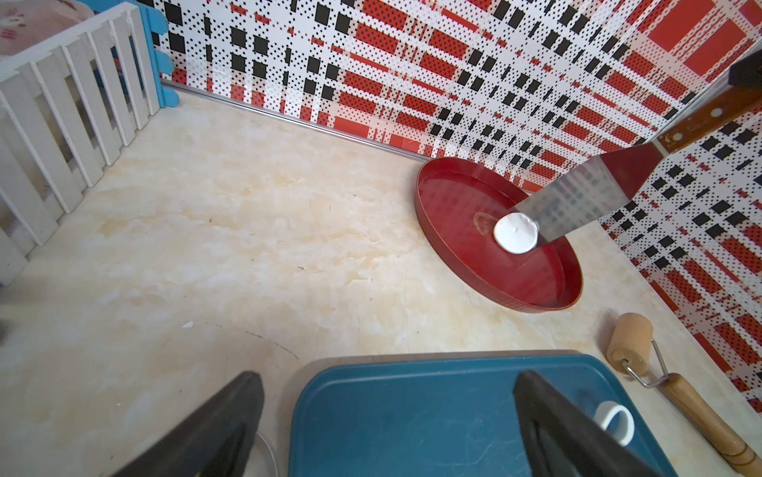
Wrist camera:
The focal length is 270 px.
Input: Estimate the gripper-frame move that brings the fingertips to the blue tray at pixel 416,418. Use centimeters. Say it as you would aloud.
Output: Three centimetres to the right, then thirteen centimetres down, then seven centimetres forward.
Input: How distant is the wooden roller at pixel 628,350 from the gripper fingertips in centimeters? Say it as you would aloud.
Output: Forty centimetres.
